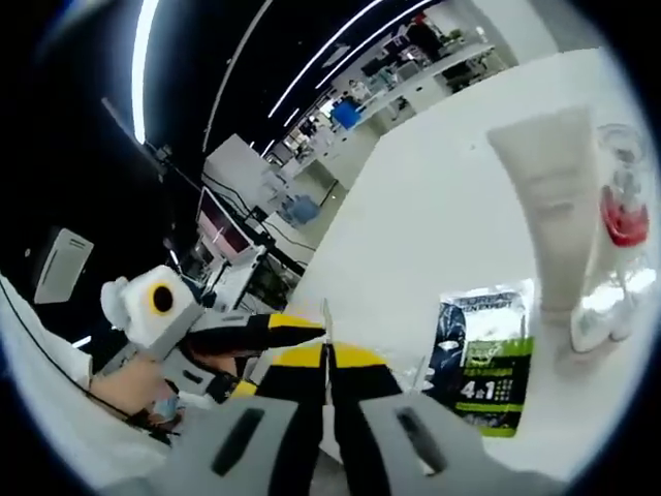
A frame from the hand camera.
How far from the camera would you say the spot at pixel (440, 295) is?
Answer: Roughly 9.7 in.
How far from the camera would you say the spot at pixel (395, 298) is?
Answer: Roughly 12.1 in.
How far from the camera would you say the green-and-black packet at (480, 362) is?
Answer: Roughly 5.8 in.
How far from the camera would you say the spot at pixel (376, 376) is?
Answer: Roughly 2.8 in.
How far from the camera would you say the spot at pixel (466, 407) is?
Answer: Roughly 5.0 in.
